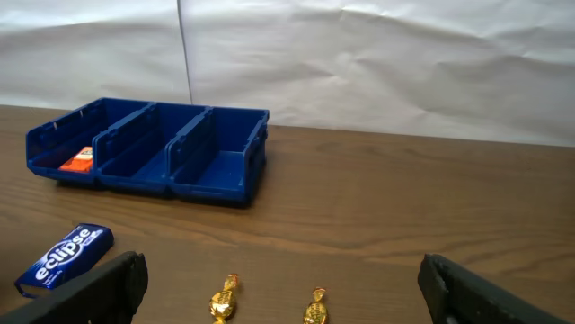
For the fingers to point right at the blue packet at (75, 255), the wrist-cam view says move down.
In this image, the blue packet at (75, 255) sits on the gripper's left.
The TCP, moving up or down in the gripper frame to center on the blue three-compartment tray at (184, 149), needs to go 93 mm down.
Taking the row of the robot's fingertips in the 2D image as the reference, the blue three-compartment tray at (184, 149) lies above it.
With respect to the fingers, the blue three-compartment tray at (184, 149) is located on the left.
